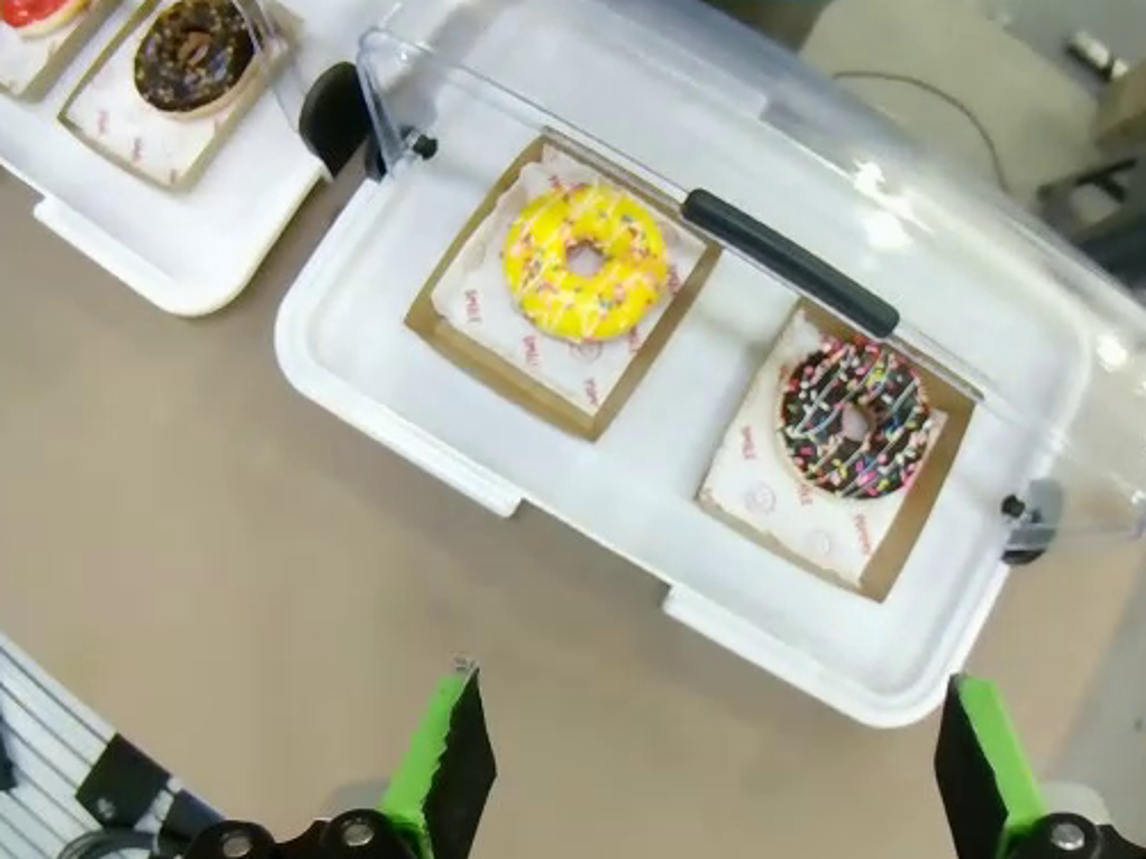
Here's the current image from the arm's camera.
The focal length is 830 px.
- If a push sent the glazed chocolate donut @ <852, 405> sliding away from the yellow donut @ <571, 304>, which direction would it head from the camera's viewpoint, left or right?
a: left
b: right
- b
- Should I advise someone starting from the yellow donut @ <571, 304> to search to the right in the image for the glazed chocolate donut @ <852, 405>?
a: yes
b: no
- a
